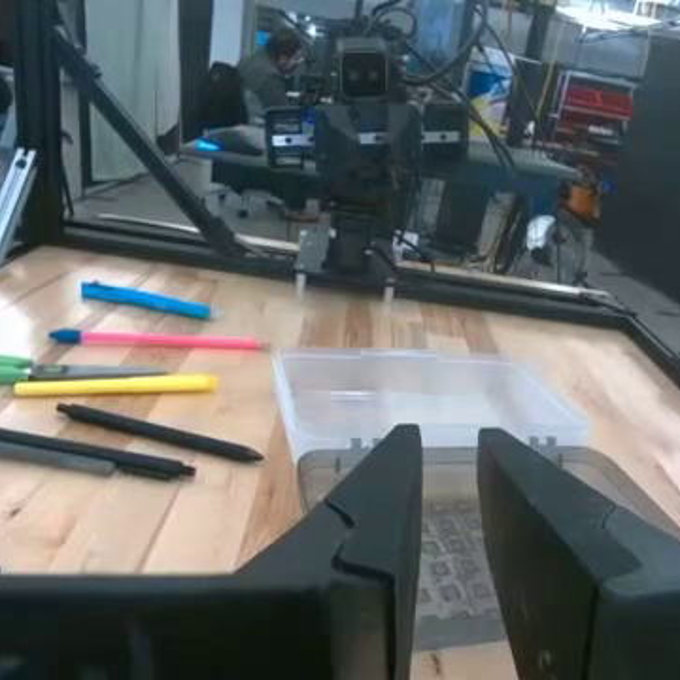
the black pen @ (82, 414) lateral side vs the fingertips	left
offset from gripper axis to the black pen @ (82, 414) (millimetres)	left by 219, then down by 132
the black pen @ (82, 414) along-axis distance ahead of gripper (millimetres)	269
